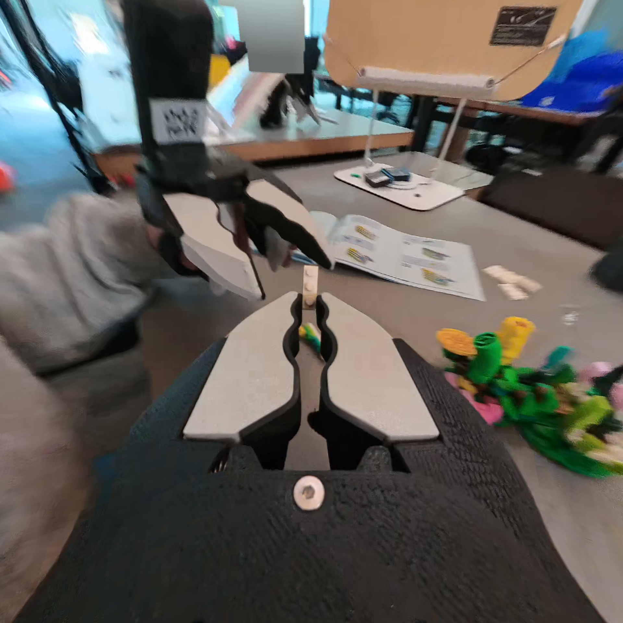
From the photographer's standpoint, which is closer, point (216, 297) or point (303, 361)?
point (303, 361)

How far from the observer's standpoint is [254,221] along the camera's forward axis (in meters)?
0.198

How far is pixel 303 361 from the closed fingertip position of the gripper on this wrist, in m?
0.091

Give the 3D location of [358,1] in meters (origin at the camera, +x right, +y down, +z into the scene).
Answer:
(0.071, -0.472, 0.398)

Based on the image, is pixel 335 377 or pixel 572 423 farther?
pixel 572 423

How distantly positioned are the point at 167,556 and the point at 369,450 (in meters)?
0.041

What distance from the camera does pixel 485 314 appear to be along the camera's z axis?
27.0cm

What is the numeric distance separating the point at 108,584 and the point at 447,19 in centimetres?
62.1

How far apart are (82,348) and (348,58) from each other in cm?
55.2

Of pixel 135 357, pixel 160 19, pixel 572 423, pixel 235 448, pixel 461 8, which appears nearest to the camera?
pixel 235 448

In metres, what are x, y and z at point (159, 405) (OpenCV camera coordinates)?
(-0.041, 0.025, 0.071)

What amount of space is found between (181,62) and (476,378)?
275 millimetres

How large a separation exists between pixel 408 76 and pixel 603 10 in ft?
12.801

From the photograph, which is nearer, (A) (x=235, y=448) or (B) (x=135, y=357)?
(A) (x=235, y=448)

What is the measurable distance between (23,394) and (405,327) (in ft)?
0.952

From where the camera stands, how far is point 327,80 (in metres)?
2.484

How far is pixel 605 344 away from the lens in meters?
0.248

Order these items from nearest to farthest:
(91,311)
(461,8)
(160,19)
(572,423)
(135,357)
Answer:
(160,19)
(572,423)
(91,311)
(135,357)
(461,8)

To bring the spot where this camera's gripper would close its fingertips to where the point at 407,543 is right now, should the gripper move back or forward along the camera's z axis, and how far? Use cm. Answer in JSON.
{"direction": "back", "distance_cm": 10.1}

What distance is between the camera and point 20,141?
121.09 inches

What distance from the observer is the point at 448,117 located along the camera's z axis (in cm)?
170.9

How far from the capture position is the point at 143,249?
22.1 centimetres

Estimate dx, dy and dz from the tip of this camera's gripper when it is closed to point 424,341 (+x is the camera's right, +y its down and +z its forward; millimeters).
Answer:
(105, 36, 97)

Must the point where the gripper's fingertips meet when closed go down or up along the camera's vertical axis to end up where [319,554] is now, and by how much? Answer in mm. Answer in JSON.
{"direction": "down", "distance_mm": 47}

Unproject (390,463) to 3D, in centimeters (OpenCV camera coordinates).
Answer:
(1.8, 3.4, 5.8)

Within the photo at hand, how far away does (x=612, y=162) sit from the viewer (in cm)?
136.7

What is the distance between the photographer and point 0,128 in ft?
10.969
